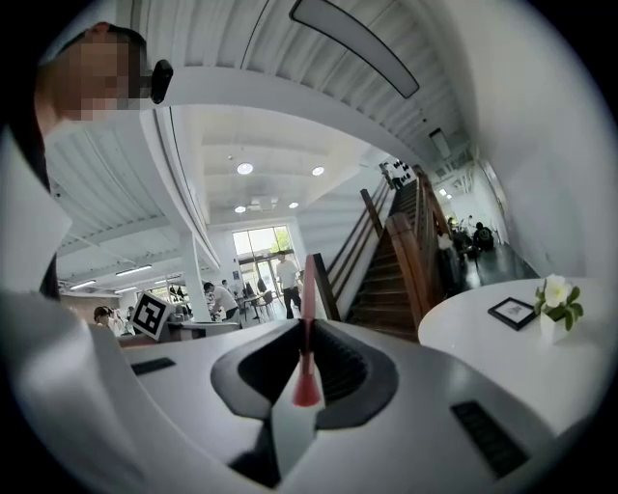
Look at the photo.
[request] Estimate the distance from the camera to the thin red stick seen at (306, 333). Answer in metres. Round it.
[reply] Looks like 0.1m.
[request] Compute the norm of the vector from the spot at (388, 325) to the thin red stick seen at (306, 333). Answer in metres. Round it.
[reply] Looks like 1.9m.
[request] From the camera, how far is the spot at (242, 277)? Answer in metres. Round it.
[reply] Maybe 6.5m.
